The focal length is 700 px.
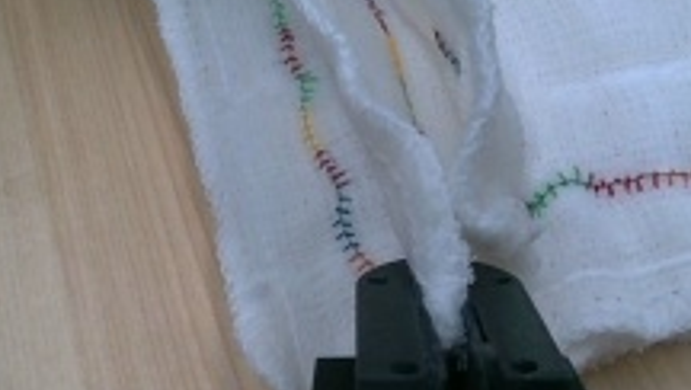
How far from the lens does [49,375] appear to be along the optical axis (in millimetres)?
132

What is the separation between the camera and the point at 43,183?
6.12 inches

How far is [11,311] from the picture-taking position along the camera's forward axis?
0.139 metres

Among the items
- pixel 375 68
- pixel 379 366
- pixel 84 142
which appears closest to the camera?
pixel 379 366

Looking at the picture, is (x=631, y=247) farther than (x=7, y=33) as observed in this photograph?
No

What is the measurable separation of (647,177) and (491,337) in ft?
0.214

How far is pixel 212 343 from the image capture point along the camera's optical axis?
13.5cm

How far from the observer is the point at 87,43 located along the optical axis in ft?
0.584

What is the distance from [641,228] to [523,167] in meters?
0.024

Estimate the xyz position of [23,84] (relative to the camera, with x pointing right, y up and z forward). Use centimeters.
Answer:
(-7.6, 2.6, 17.1)

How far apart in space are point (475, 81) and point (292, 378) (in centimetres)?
5.4

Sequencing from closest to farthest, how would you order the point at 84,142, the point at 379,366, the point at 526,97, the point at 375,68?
the point at 379,366 → the point at 375,68 → the point at 526,97 → the point at 84,142

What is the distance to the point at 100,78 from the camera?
172 millimetres

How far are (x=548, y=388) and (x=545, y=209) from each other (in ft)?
0.205

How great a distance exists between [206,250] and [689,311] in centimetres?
9.4

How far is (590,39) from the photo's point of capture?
0.141m

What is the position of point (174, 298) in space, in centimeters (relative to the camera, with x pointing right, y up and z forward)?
(-3.4, -2.1, 14.0)

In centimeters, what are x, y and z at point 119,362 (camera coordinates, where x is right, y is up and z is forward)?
(-4.3, -3.2, 13.3)

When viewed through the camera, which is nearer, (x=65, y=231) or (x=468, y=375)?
(x=468, y=375)

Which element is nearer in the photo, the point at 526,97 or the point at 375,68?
the point at 375,68

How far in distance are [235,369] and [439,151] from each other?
0.057 meters

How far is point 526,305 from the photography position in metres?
0.085

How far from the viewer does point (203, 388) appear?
13.0cm
